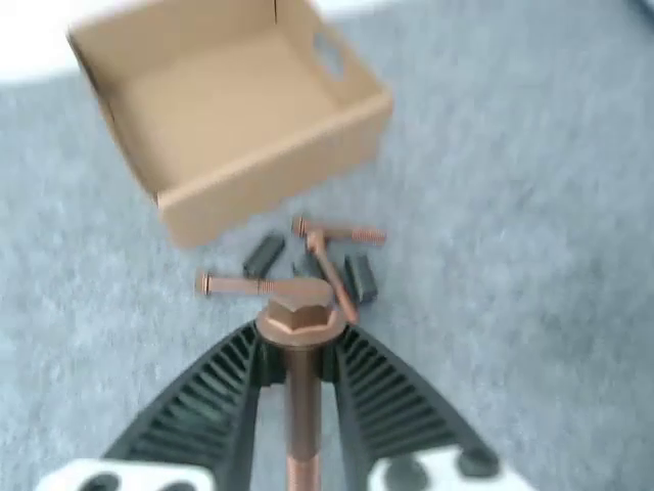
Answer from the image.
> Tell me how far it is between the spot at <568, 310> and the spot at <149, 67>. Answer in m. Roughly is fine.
0.40
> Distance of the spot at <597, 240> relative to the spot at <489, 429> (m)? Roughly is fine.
0.19
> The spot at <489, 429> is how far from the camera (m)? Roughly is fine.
0.31
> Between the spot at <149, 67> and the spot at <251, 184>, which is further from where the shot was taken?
spot at <149, 67>
